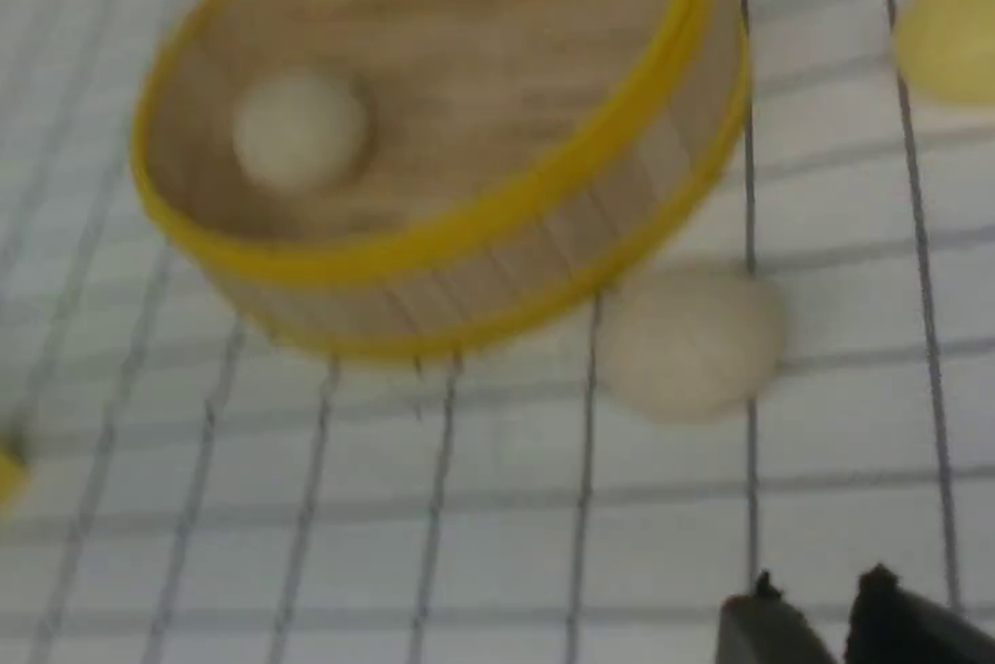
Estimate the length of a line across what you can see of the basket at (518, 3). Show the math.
Actual size ≈ 22.4 cm
Edges: (135, 118), (744, 118)
Size in the image = 744 − 135 = 609 px
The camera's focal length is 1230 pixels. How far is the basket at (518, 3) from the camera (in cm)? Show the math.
Distance = focal length × actual size / size in the image = 1230 × 22.4 / 609 = 45.2 cm
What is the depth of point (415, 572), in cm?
38.8
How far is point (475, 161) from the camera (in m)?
0.421
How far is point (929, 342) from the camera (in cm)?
34.5
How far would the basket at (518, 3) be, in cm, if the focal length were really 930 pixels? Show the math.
Distance = focal length × actual size / size in the image = 930 × 22.4 / 609 = 34.2 cm
